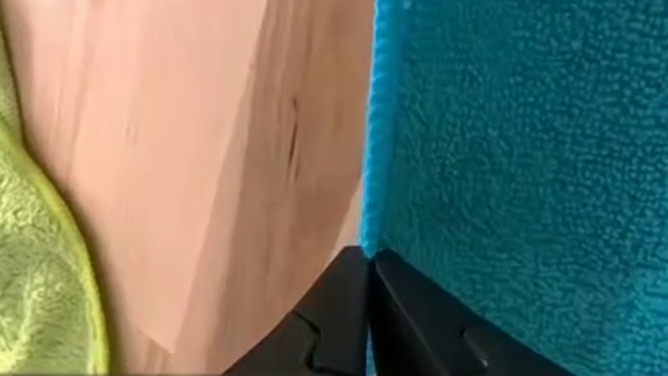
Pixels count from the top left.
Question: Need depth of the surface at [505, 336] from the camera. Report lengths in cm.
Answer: About 7.0 cm.

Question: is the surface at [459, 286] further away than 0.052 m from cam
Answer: yes

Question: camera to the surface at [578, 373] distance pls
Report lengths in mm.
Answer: I'd estimate 122 mm.

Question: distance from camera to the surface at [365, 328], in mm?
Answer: 73 mm.

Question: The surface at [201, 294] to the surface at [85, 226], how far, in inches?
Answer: About 2.2 in apart.

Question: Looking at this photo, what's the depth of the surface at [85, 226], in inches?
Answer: 7.7 in or so.

